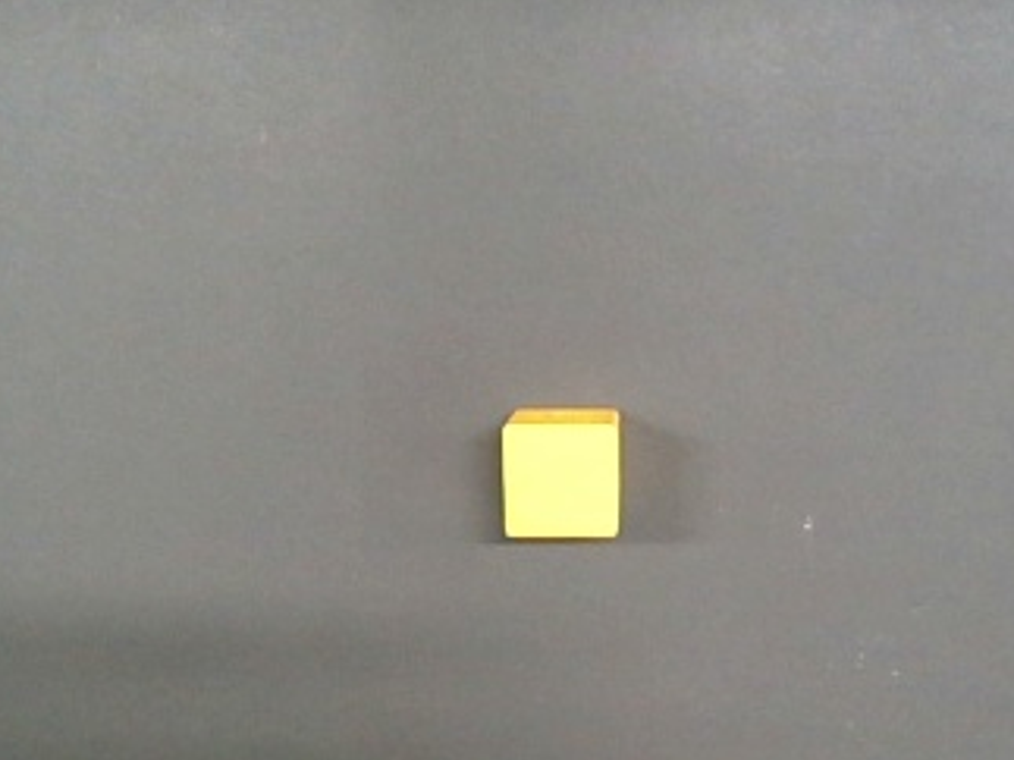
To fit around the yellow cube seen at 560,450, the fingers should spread 50 mm.
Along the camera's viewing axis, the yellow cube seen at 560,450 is 528 mm out.
